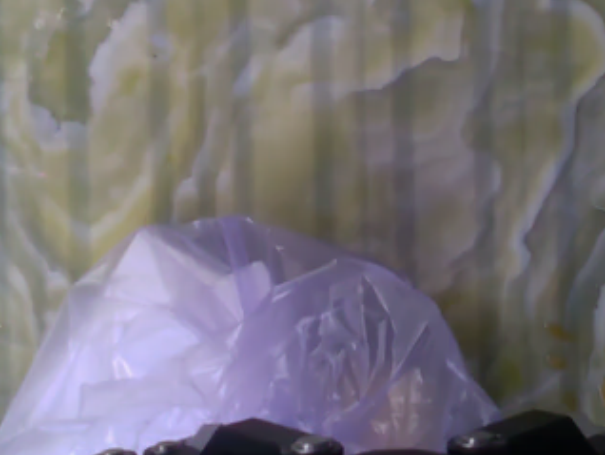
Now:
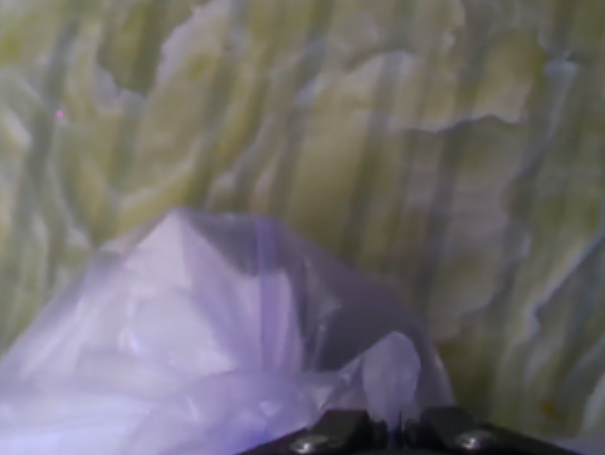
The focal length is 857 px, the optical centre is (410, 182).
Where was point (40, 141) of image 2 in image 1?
out of view
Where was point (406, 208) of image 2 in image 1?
[370, 170]
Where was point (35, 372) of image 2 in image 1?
[41, 420]
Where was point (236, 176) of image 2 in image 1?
[196, 180]
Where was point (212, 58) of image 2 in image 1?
[141, 69]
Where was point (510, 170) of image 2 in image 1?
[464, 107]
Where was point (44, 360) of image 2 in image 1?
[46, 403]
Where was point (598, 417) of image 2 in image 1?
out of view
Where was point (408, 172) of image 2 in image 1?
[363, 134]
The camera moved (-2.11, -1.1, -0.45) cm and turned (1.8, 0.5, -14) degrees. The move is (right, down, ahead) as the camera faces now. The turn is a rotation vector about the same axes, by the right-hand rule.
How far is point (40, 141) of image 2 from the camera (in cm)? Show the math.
Same point in image 1: out of view, so can't triangulate
Depth ≈ 42.6 cm
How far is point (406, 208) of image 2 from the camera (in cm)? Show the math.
Same point in image 1: (370, 170)
Lens distortion: small
With the camera's turn undone = (370, 170) rotated by (-1.8, -0.5, 14) degrees = (363, 186)
Disparity in x = 363 - 406 = -43 px
Pixels from centre = 363 - 410 = -47 px
Depth = (focal length × move right - pixels from centre × move ahead) / disparity = (857 × (-2.11) - (-47) × (-0.45)) / (-43) = (-1808.27 - 21.15) / (-43) = -1829.42 / (-43) = 42.5 cm
